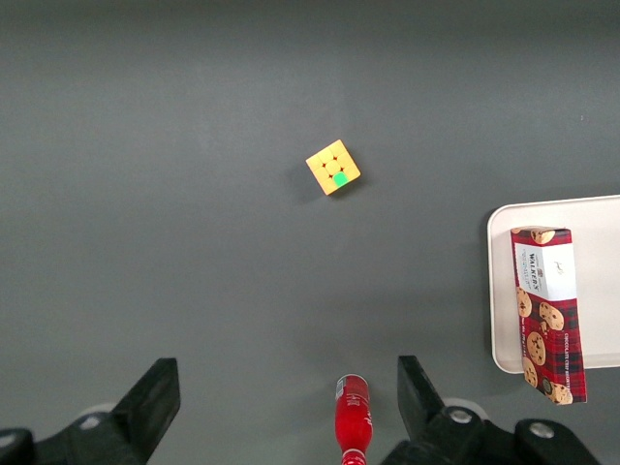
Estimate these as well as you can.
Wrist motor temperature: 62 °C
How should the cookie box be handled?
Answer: Grip it gently by its sides so the carton isn't crushed and the cookies don't break.
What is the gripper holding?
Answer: The gripper's fingers are open and don't appear to be holding anything.
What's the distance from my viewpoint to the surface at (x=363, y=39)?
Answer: 54.2 cm
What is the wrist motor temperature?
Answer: 62 °C
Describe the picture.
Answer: A puzzle cube, a red bottle and a Walkers cookie box resting on a pale tray are seen on a dark grey surface, with black gripper fingers at the bottom edge.
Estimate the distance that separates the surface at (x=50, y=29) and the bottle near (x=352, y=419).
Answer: 70.7 cm
